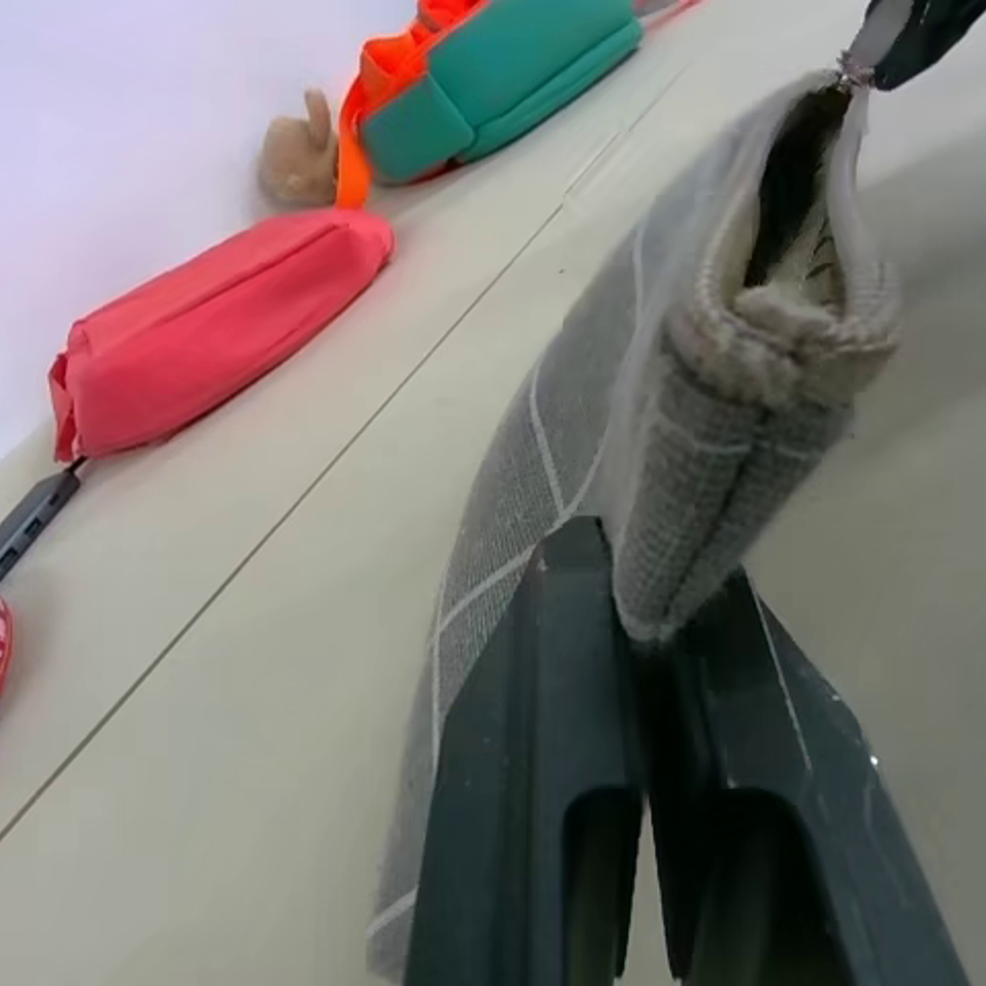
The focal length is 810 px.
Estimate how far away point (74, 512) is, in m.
0.418
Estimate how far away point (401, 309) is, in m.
0.407
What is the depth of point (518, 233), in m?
0.408
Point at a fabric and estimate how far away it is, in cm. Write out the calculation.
Location: (144, 364)
Endpoints: (55, 416), (389, 229)
Size in pixels = sqrt((389 - 55)^2 + (416 - 229)^2) = 383 px
Real size ≈ 21.6 cm
Distance = focal length * real size / size in pixels = 810 * 21.6 / 383 = 45.7 cm
